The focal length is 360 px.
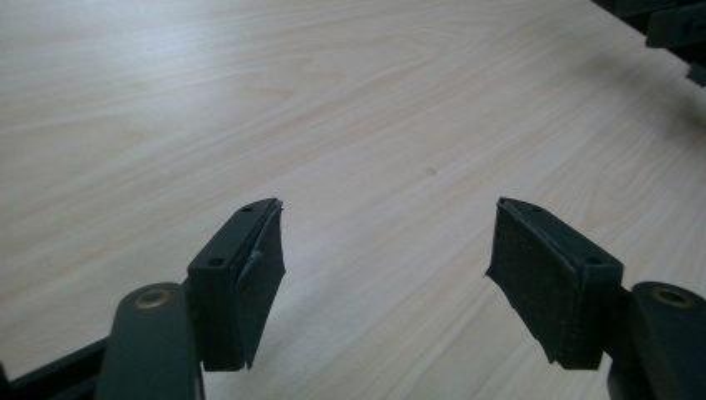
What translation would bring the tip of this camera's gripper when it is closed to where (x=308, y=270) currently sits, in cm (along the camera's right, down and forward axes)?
(-2.9, 2.3, 4.2)

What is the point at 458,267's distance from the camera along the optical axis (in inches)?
6.87

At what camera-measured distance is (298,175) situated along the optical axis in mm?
182

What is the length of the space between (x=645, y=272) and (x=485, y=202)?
10.0cm

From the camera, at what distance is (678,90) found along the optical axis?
352mm

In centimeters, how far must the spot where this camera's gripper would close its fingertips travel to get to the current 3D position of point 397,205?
7.4

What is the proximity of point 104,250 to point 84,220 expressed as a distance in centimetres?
1.6

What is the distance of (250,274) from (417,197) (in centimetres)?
12.9

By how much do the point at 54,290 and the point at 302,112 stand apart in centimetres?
13.8

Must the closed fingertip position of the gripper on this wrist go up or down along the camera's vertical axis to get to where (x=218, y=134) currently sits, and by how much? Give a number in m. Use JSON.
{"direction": "up", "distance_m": 0.041}

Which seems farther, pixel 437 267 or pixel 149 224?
pixel 437 267

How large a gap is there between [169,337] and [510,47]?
34.5cm

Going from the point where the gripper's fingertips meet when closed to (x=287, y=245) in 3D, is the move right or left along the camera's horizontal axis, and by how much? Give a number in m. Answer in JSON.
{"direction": "left", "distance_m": 0.039}

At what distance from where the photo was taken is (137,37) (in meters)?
0.207

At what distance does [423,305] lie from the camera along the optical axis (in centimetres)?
15.9

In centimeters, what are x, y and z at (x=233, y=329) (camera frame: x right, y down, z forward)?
(-2.3, 2.5, 7.0)

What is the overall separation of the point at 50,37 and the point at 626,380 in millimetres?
273

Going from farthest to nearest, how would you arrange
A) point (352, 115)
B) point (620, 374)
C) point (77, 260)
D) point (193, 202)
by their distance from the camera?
point (352, 115), point (193, 202), point (77, 260), point (620, 374)

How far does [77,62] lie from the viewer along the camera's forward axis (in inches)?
7.34

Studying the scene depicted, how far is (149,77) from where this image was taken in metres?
0.193

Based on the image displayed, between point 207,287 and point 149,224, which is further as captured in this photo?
point 149,224

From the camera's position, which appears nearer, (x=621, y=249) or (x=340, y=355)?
(x=340, y=355)

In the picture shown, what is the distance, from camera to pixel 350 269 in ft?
0.526

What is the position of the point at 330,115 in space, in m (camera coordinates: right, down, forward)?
(-0.013, -0.049, 0.211)

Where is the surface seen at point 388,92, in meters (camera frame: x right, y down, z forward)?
(0.023, -0.071, 0.237)

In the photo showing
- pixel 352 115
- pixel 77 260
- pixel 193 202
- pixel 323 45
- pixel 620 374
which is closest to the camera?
pixel 620 374

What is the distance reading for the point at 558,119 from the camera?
27.1cm
